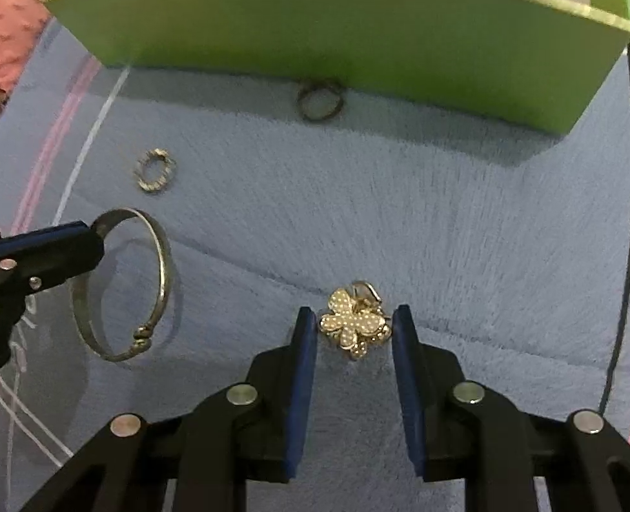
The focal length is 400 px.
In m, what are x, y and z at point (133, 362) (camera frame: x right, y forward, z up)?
(-0.087, 0.170, -0.051)

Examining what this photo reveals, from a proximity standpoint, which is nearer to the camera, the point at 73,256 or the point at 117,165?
the point at 73,256

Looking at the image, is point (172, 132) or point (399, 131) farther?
point (172, 132)

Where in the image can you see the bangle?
(141,343)

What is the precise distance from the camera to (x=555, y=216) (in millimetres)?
141

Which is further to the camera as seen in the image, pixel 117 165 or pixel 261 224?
pixel 117 165

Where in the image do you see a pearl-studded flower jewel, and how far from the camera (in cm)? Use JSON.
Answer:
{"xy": [354, 329], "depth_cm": 12.1}

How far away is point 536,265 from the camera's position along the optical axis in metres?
0.14

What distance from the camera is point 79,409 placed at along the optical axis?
17.3 cm

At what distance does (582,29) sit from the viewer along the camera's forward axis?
84mm

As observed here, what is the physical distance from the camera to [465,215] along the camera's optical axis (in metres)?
0.15

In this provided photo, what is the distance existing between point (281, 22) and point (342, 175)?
69 millimetres

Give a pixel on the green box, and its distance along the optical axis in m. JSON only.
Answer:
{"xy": [337, 35], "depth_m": 0.135}

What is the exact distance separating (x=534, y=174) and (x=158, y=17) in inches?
7.23

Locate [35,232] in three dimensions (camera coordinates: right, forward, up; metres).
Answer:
(-0.118, 0.136, 0.006)

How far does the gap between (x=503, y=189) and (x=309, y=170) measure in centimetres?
8.2

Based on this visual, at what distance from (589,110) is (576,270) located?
0.08 meters

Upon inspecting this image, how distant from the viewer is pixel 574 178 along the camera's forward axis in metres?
0.14

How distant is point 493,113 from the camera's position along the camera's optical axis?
0.15 meters

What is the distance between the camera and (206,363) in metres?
0.16
